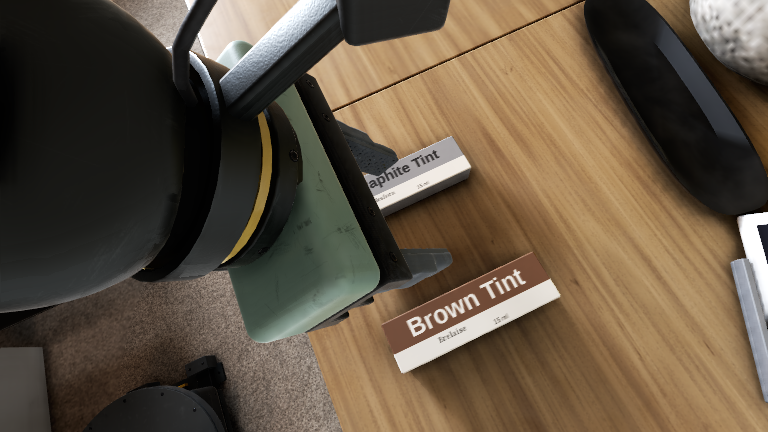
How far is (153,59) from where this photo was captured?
0.283 feet

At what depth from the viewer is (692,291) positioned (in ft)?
0.926

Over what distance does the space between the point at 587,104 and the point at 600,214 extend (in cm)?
10.9

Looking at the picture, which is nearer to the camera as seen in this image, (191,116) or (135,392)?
(191,116)

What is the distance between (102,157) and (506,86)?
13.85 inches

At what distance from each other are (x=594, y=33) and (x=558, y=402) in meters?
0.335

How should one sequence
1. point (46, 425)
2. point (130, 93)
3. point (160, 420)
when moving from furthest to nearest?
point (46, 425)
point (160, 420)
point (130, 93)

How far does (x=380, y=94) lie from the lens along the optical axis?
36.9cm

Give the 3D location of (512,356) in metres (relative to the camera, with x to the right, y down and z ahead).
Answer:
(0.098, 0.107, 0.279)

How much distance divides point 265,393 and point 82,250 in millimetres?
1232

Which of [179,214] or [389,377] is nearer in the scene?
[179,214]

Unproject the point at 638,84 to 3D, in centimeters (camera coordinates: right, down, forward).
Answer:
(23.7, -12.2, 34.1)

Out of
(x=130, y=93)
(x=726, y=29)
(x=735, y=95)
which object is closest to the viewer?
(x=130, y=93)

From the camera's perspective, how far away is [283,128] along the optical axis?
0.375ft

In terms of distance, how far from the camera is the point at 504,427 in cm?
26.4

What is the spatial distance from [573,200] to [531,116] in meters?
0.089

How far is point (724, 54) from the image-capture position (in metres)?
0.318

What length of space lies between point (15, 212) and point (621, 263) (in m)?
0.346

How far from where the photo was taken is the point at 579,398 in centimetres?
26.6

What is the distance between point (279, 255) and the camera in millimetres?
119

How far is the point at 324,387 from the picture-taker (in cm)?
112.7

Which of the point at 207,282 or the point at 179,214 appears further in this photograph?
the point at 207,282

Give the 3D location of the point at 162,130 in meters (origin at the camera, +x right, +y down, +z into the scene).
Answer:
(-0.051, -0.020, 0.085)
